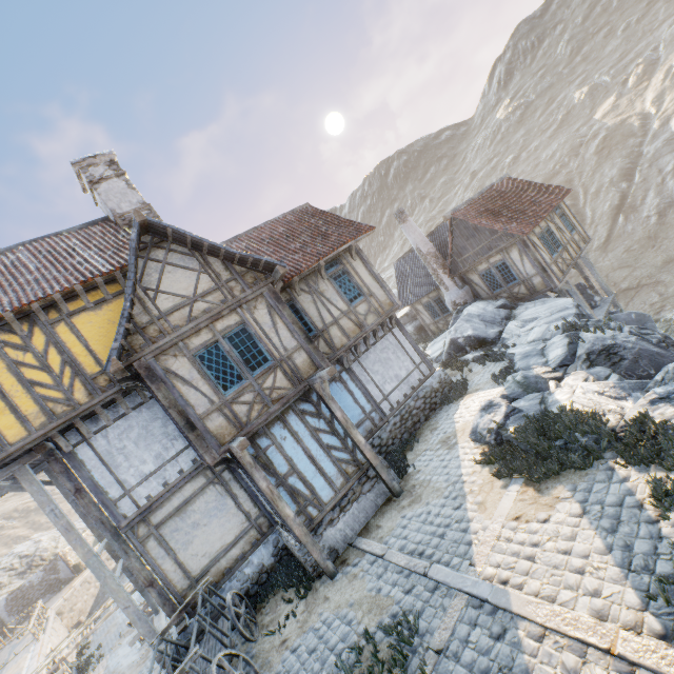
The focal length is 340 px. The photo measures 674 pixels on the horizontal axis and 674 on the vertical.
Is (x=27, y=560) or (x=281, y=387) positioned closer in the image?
(x=281, y=387)

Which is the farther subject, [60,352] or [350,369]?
[350,369]

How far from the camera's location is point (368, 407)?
12031 mm

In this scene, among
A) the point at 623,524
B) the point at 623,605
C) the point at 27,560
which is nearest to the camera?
the point at 623,605

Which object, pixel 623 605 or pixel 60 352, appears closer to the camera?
pixel 623 605

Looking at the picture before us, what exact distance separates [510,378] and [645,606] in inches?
251

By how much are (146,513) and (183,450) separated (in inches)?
68.7

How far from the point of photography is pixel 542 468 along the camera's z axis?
21.6 feet

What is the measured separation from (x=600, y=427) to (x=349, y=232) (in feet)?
32.2

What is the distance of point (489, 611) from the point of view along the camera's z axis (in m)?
5.11

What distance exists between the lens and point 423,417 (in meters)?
12.6

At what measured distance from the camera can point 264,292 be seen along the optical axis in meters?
9.70

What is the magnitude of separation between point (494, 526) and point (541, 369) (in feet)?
17.4

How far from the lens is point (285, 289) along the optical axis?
11.3 metres

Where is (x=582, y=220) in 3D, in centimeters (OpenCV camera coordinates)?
(2869, -1358, 3931)

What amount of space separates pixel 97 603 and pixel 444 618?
138 ft

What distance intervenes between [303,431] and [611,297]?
19335mm

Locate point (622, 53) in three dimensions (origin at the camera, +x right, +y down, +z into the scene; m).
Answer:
(47.86, -47.50, 56.41)

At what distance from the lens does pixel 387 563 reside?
739 cm

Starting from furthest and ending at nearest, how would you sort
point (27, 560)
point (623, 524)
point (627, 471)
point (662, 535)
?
point (27, 560) > point (627, 471) > point (623, 524) > point (662, 535)

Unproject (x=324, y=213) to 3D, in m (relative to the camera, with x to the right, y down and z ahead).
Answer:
(-0.51, -5.26, 14.33)

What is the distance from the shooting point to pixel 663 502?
4.84 m

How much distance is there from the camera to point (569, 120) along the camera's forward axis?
57.4 metres
